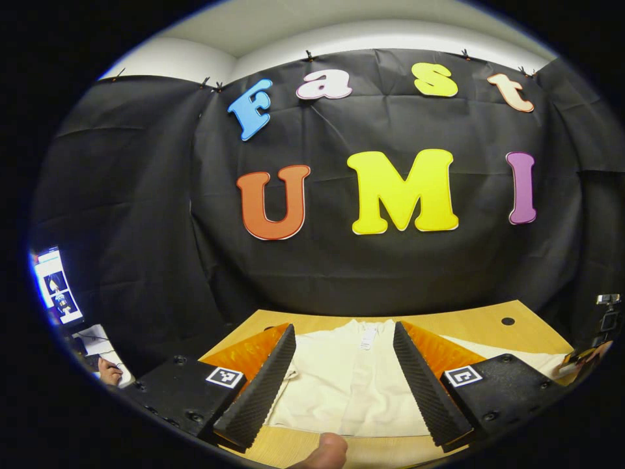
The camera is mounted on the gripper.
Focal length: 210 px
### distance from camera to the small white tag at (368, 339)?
53.4 cm

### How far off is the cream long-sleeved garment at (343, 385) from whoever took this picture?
35.1 cm

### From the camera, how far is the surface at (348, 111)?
61.3 cm

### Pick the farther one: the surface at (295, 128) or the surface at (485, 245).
the surface at (295, 128)

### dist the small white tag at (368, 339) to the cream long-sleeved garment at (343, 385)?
21.2 cm

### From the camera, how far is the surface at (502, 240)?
48.5 cm

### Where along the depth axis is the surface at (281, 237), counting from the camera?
74.4 cm

